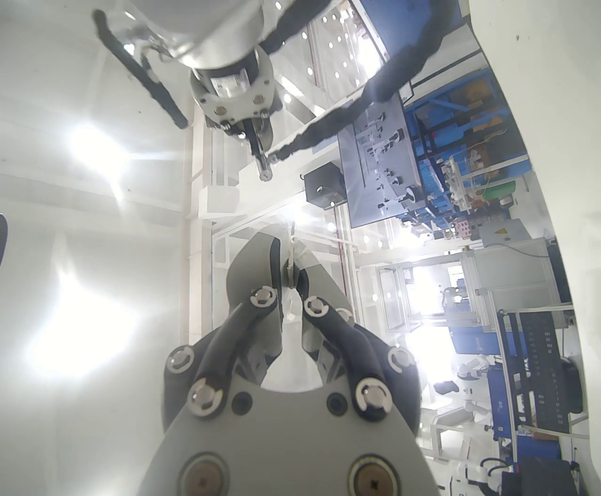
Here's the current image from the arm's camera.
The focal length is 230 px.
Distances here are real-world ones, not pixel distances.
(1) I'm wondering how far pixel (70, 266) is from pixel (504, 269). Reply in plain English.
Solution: Around 6.04 meters.
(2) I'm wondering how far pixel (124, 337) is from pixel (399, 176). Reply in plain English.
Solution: Around 4.73 meters.
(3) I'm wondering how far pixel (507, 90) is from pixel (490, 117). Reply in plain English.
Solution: Around 2.53 meters.
